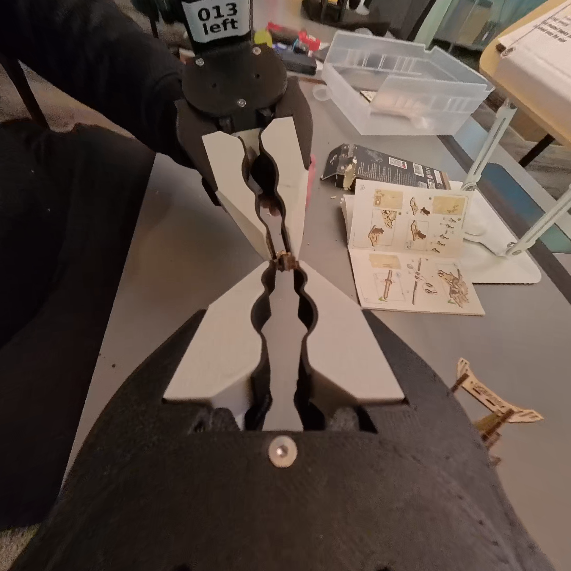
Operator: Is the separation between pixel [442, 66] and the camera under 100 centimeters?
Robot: yes
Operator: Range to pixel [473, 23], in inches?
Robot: 138.1 inches
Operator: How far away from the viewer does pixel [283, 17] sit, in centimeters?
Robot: 85.1 centimeters
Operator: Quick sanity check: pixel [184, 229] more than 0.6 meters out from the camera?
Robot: no
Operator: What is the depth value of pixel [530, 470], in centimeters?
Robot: 21.4 centimeters
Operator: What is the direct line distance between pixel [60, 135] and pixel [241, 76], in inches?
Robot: 12.3 inches
